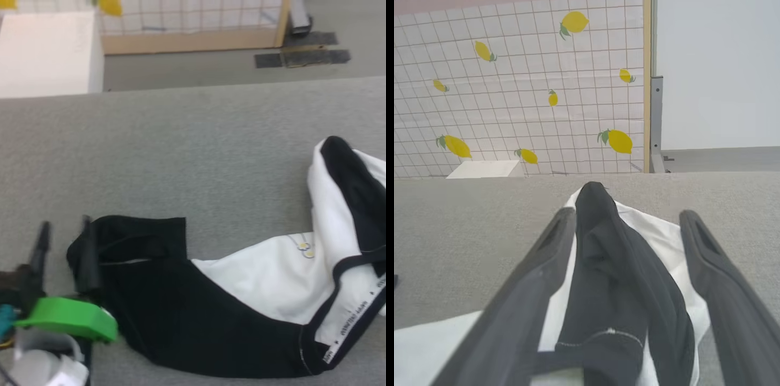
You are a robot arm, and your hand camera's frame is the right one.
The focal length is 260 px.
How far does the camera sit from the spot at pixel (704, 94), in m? About 0.857 m.
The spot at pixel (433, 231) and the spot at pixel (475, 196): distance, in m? It comes to 0.075 m.
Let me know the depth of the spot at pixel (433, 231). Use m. Maybe 0.332 m.
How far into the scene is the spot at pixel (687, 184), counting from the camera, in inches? I'd say 14.2 in.
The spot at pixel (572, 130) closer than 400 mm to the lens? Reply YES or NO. NO
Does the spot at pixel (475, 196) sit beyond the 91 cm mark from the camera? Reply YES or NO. NO
